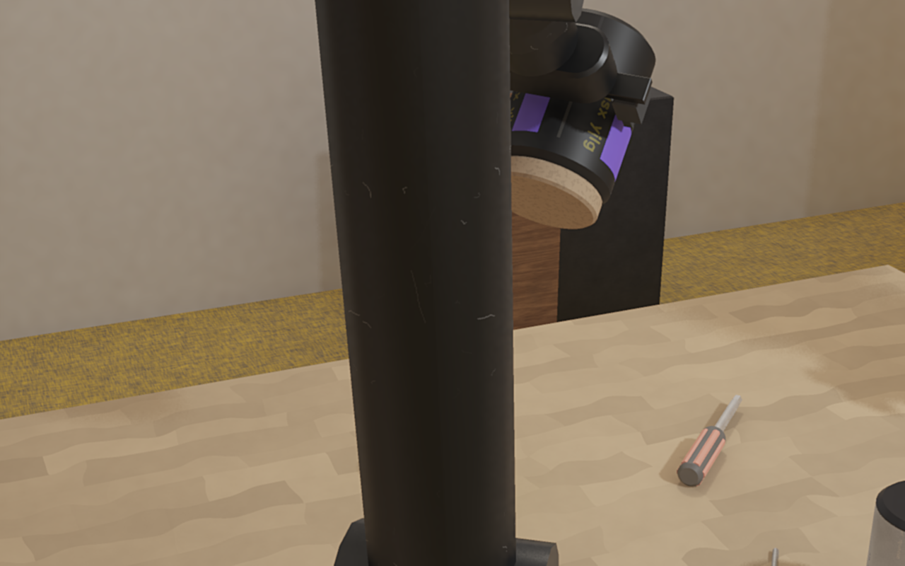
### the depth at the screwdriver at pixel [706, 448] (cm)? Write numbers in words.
One hundred fifteen centimetres

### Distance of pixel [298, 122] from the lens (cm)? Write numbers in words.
Three hundred sixty-three centimetres

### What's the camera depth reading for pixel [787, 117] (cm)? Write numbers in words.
Four hundred twenty-seven centimetres

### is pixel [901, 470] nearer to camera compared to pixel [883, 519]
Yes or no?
No

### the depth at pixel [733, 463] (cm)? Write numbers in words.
One hundred seventeen centimetres

